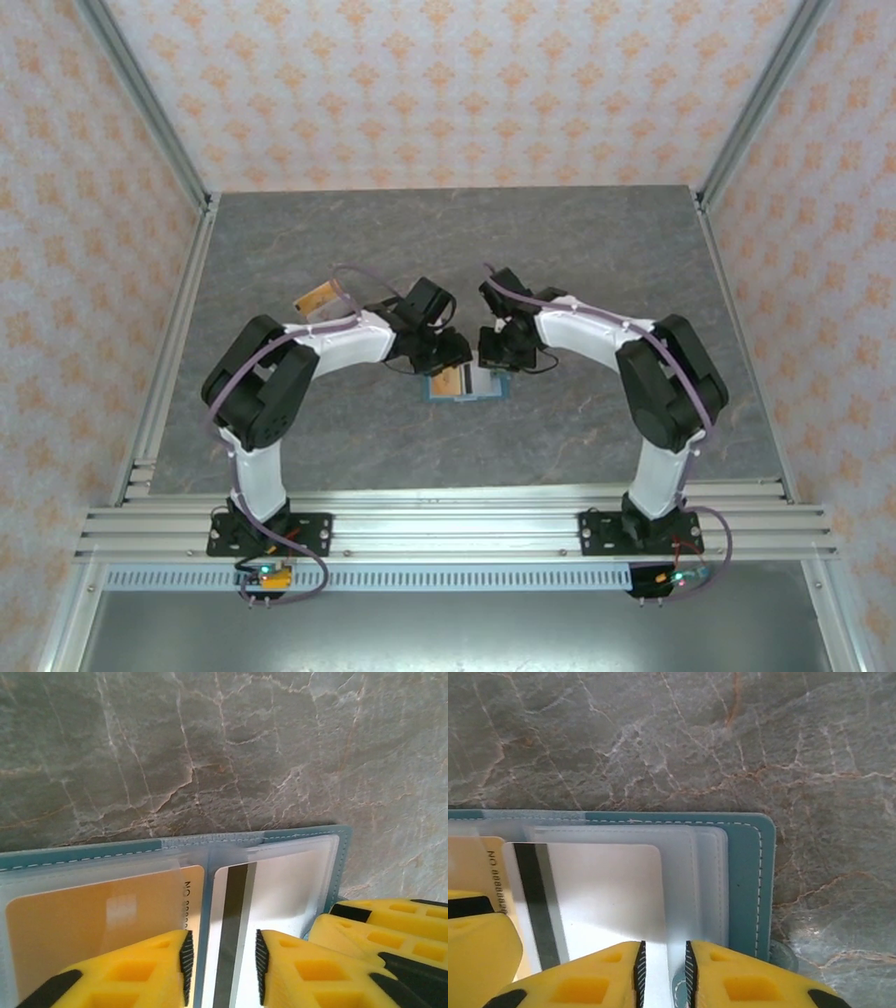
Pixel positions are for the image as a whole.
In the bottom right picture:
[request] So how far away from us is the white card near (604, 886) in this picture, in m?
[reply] 0.104 m
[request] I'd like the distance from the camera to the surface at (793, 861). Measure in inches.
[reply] 3.7 in
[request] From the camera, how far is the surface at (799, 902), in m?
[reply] 0.098 m
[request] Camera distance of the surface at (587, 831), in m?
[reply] 0.100 m
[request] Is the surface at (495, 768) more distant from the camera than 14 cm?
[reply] no
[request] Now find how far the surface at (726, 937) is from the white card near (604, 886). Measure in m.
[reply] 0.042 m
